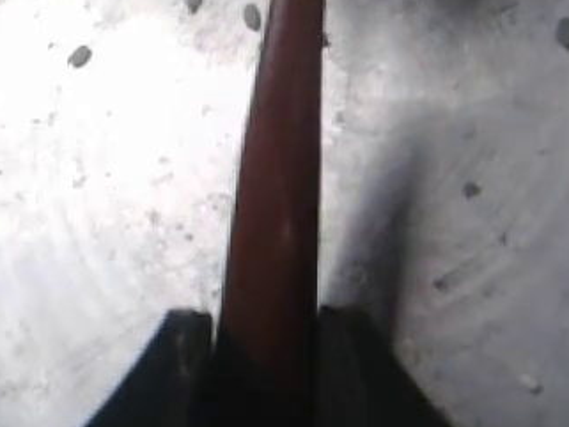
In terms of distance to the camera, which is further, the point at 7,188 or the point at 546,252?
the point at 7,188

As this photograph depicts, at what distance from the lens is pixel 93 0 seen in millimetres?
163

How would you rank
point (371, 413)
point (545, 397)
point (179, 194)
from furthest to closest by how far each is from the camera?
point (179, 194), point (545, 397), point (371, 413)

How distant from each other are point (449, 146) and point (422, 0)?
2.6cm

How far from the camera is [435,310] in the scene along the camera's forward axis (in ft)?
0.428

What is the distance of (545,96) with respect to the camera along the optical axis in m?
0.135

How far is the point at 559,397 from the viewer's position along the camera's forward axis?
123 millimetres

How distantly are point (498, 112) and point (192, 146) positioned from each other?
0.168 feet

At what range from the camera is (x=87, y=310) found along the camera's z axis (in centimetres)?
14.6

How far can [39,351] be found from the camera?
14.5cm

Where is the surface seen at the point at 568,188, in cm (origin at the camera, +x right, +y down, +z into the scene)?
(4.2, -0.4, 13.1)

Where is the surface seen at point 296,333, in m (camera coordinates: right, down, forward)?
(0.002, 0.015, 0.109)

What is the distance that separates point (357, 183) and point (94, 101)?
0.169 feet

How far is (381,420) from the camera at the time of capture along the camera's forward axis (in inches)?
3.50

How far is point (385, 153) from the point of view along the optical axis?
0.139 meters

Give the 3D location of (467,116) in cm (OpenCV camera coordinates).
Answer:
(2.9, -1.5, 13.8)

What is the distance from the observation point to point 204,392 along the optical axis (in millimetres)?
99

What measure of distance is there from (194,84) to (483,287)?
0.060 m

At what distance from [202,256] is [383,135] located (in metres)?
0.035

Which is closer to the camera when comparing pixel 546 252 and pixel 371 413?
pixel 371 413

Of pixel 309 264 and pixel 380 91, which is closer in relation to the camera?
pixel 309 264

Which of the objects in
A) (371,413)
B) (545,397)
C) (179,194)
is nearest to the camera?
(371,413)

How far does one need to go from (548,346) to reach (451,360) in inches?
0.53
